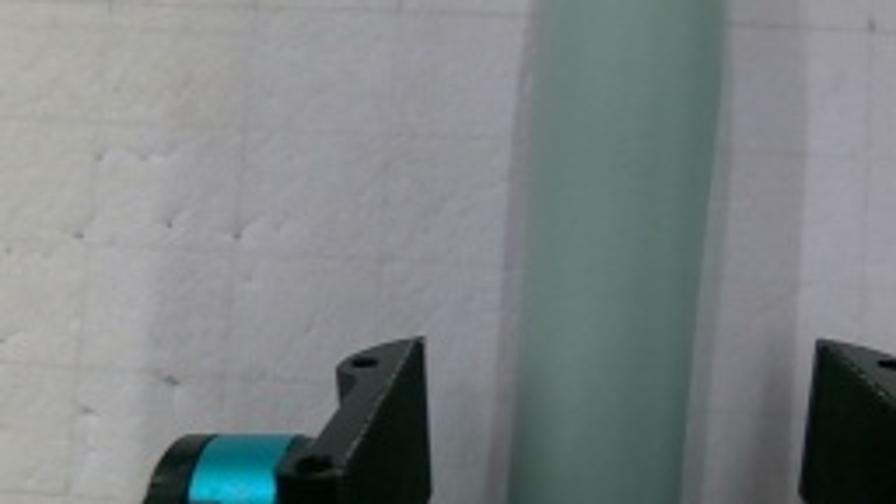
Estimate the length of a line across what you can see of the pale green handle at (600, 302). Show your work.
Real size ≈ 2.2 cm
Opposite edges: (524, 296), (695, 310)
Size in the image = √((695 - 524)² + (310 - 296)²) = 172 px
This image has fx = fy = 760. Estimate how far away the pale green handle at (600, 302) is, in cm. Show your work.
Depth = focal length × real size / size in the image = 760 × 2.2 / 172 = 9.7 cm
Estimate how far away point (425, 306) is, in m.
0.117
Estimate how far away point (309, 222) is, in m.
0.118
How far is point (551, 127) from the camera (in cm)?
10.0
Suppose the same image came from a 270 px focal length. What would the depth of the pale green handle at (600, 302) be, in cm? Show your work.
Depth = focal length × real size / size in the image = 270 × 2.2 / 172 = 3.5 cm
